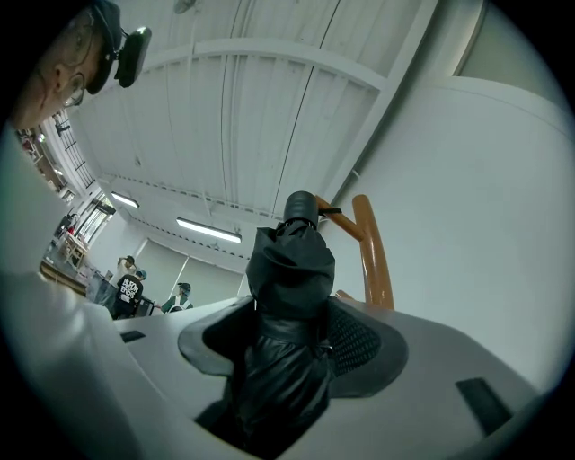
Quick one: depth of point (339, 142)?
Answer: The image puts point (339, 142) at a depth of 1.09 m.
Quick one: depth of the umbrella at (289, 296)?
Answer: The image puts the umbrella at (289, 296) at a depth of 0.09 m.
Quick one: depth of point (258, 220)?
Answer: The image puts point (258, 220) at a depth of 2.00 m.
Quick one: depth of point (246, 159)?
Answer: The image puts point (246, 159) at a depth of 1.38 m.
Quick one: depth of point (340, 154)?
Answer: The image puts point (340, 154) at a depth of 1.18 m.
